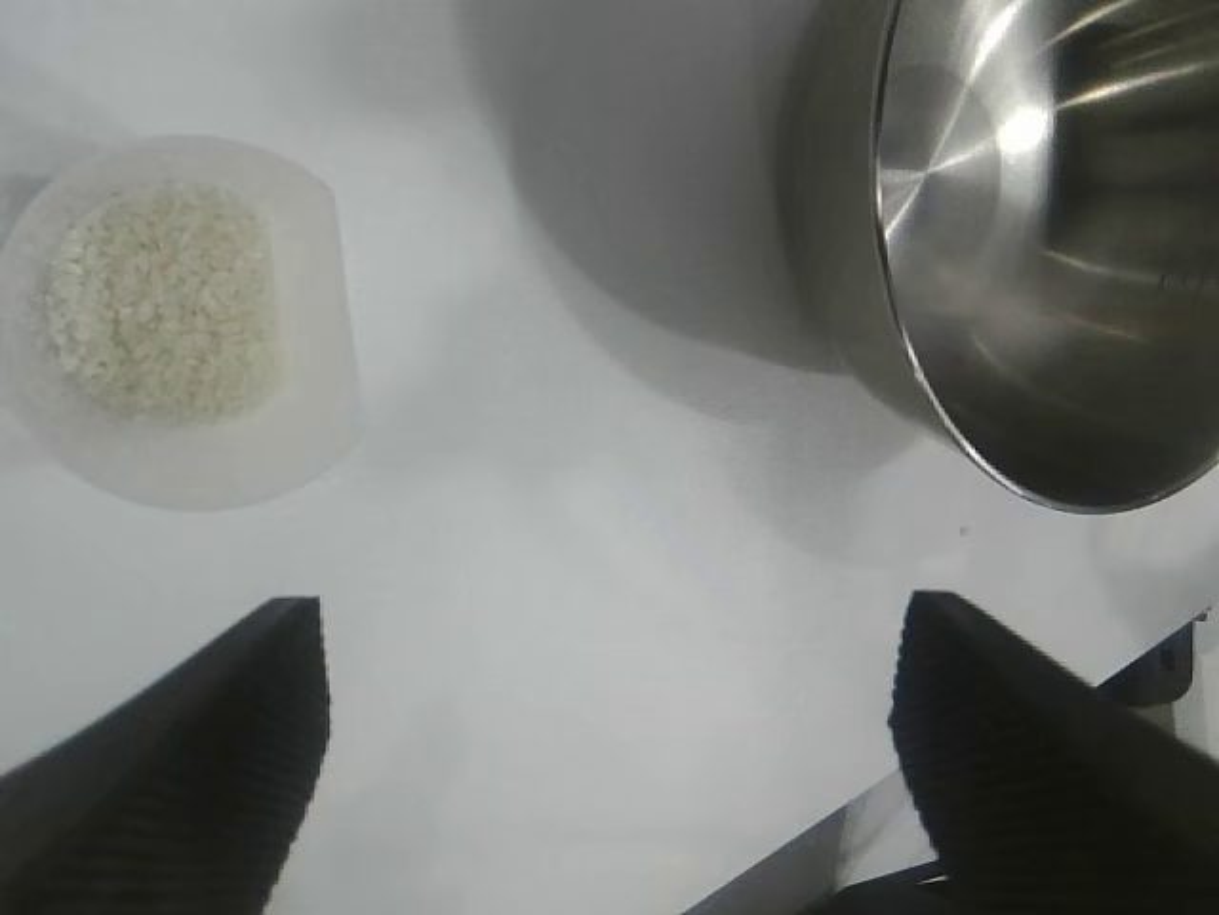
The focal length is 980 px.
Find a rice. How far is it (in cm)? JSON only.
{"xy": [162, 281], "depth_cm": 24.7}
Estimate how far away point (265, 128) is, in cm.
26.8
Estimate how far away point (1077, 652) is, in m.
0.490
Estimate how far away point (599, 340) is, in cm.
32.4
